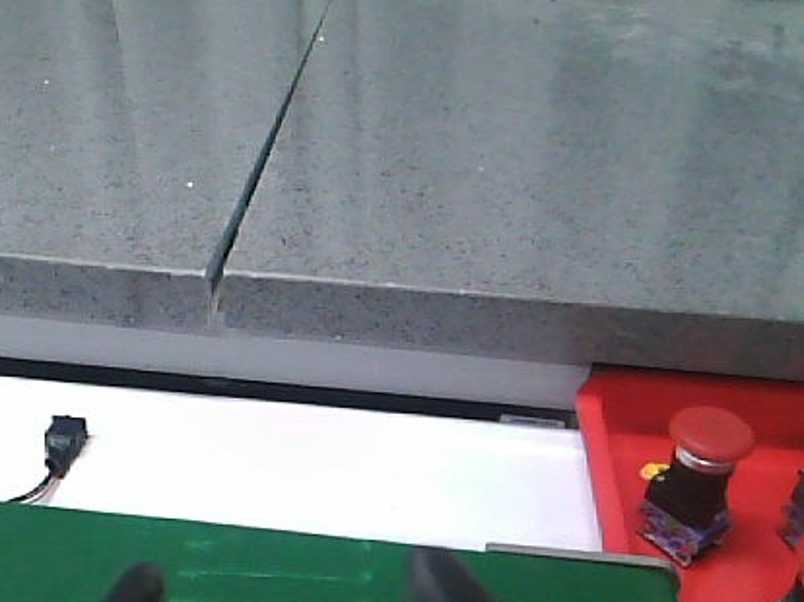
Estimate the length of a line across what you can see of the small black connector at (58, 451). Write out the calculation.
True span ~ 3.5 cm
Opposite edges: (49, 470), (75, 418)
Apparent span = sqrt((75 - 49)**2 + (470 - 418)**2) = 58 px
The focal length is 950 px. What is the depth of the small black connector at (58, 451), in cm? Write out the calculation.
Distance = focal length * true span / apparent span = 950 * 3.5 / 58 = 57.3 cm
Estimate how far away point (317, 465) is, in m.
0.553
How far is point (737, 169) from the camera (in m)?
0.654
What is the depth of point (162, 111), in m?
0.731
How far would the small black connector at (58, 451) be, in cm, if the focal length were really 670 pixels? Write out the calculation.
Distance = focal length * true span / apparent span = 670 * 3.5 / 58 = 40.4 cm
